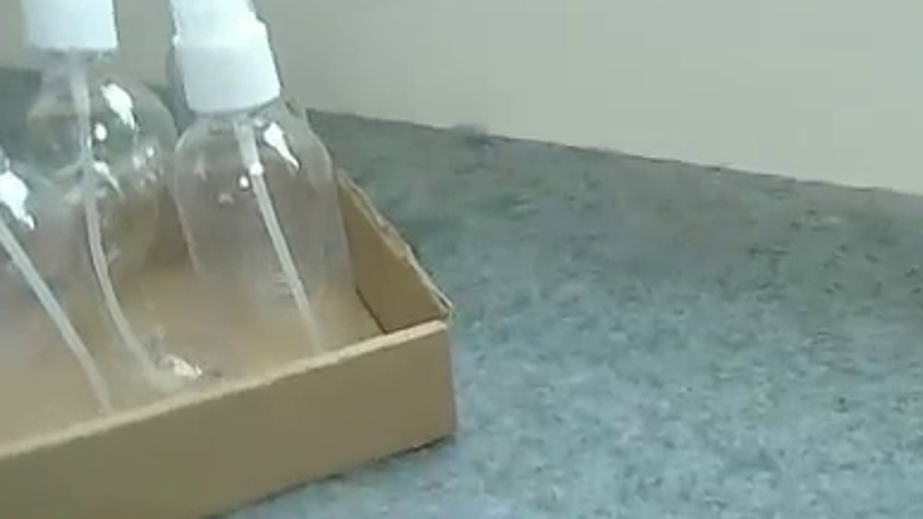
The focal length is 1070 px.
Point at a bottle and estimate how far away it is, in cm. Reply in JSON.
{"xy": [257, 185], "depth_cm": 27.8}
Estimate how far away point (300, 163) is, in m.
0.28
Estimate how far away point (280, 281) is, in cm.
29.6
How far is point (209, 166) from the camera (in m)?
0.28
